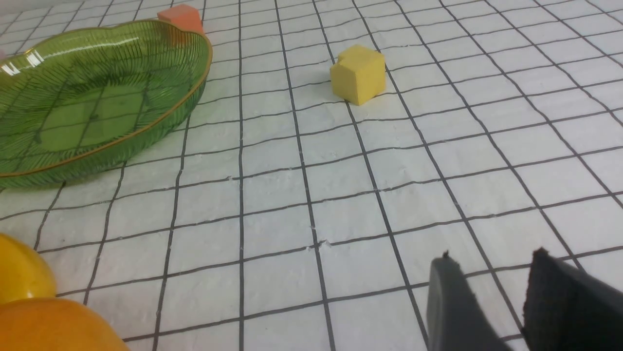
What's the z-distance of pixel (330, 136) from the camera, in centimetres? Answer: 37.3 centimetres
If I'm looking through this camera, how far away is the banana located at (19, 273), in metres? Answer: 0.259 metres
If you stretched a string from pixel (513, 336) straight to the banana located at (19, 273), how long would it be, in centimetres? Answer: 27.9 centimetres
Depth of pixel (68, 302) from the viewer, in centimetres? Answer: 22.5 centimetres
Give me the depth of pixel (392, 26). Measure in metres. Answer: 0.507 metres
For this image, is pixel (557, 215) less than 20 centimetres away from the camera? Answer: Nope
